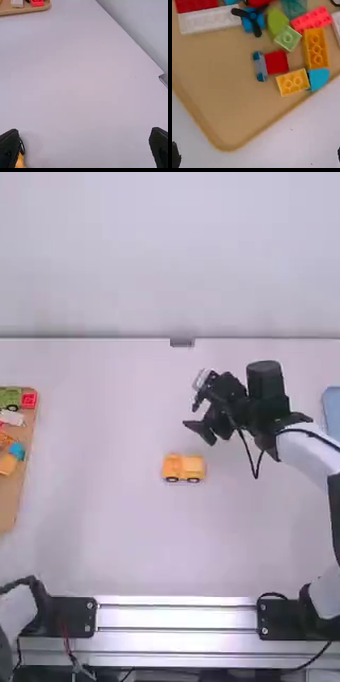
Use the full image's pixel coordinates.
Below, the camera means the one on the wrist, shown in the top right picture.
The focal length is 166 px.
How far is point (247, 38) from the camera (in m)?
0.279
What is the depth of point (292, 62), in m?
0.282
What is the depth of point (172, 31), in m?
0.273
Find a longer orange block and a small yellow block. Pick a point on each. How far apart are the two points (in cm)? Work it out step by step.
Longer orange block: pixel (316, 48), depth: about 26.4 cm
Small yellow block: pixel (292, 83), depth: about 26.0 cm
Offset in the image plane: about 6.8 cm
Depth offset = 26.4 - 26.0 = 0.4 cm
Straight-line distance = sqrt(offset in the image plane^2 + depth offset^2) = sqrt(6.8^2 + 0.4^2) = 6.8 cm
